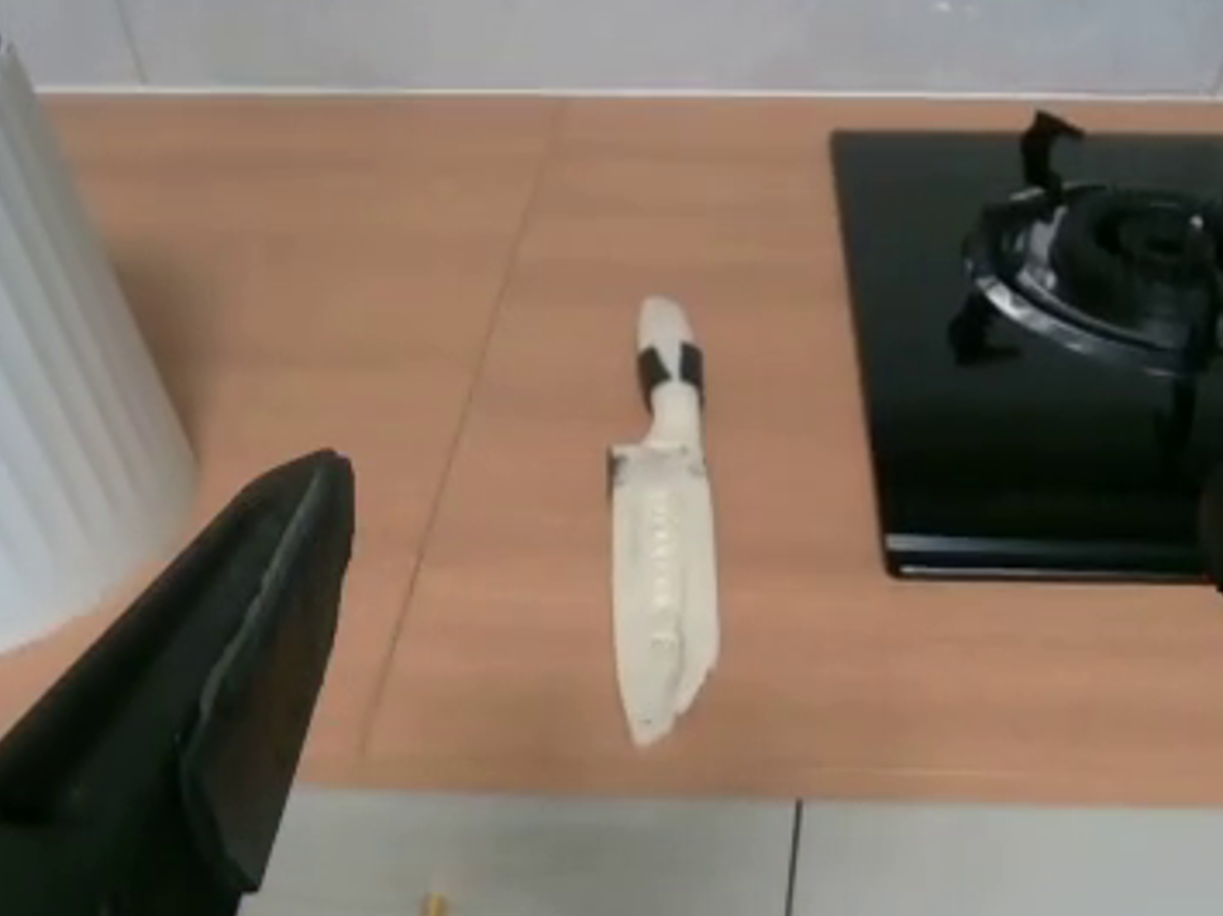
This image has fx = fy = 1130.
(1) how wide is the knife, more than 9cm? Answer yes or no.
Solution: No.
